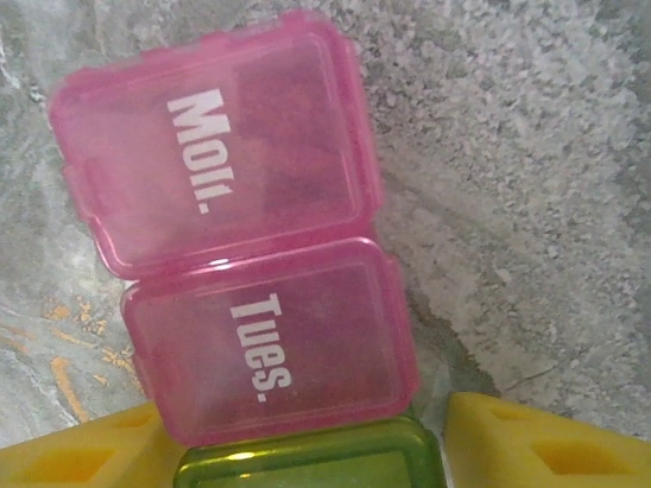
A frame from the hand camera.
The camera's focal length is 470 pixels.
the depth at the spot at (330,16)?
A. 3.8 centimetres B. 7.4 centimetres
B. 7.4 centimetres
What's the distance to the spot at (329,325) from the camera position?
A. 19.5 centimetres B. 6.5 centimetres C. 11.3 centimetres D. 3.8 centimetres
B. 6.5 centimetres
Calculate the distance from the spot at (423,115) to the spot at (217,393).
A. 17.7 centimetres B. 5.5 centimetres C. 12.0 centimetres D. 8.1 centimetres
B. 5.5 centimetres
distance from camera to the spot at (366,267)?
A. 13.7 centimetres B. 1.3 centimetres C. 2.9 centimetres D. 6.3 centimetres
D. 6.3 centimetres
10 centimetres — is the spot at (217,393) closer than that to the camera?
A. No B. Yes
B. Yes
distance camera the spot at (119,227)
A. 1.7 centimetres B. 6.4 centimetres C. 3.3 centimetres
B. 6.4 centimetres
